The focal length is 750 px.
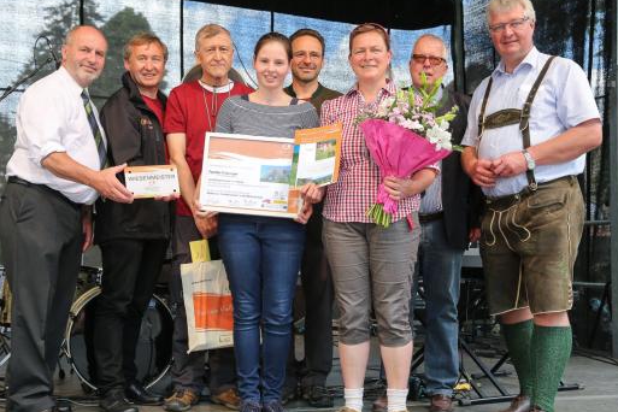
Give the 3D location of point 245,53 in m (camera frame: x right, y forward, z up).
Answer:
(-0.60, 7.01, 1.43)

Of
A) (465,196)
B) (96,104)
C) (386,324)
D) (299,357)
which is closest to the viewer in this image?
(386,324)

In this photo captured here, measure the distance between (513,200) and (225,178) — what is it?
4.05 ft

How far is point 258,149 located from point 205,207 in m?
0.34

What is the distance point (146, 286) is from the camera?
3694mm

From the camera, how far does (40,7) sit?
6625 mm

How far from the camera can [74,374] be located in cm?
442

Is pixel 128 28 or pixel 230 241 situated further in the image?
pixel 128 28

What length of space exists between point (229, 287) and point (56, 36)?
4.10 meters

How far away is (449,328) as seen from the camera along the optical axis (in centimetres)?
373

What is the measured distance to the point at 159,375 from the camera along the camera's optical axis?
418cm

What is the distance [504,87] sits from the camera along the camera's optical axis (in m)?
3.29

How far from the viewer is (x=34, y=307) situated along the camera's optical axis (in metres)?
3.17

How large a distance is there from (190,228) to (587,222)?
3.79 meters

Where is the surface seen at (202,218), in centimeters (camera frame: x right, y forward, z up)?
(-47, 332, -6)

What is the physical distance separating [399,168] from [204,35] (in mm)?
1293

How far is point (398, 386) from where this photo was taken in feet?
10.0

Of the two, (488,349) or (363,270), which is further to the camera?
(488,349)

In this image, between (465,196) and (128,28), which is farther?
(128,28)

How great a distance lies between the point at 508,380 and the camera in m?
4.71

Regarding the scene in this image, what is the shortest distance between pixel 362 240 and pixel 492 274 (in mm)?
627

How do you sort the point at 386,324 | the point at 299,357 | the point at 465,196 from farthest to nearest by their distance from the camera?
the point at 299,357 > the point at 465,196 > the point at 386,324

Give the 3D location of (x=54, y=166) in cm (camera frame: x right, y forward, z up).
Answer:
(-107, 314, 17)
